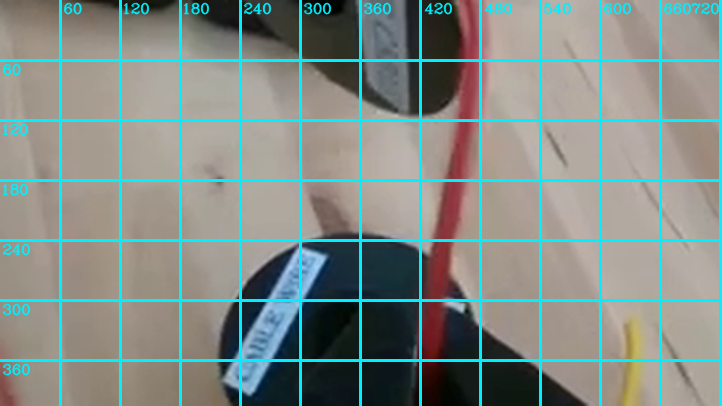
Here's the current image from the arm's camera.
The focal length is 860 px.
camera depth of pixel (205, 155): 30 centimetres
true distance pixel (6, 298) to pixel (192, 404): 6 centimetres
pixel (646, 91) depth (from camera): 36 centimetres
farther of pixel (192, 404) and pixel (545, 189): pixel (545, 189)
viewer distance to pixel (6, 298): 26 centimetres
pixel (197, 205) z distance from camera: 29 centimetres
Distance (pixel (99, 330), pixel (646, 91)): 24 centimetres
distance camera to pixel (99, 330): 26 centimetres
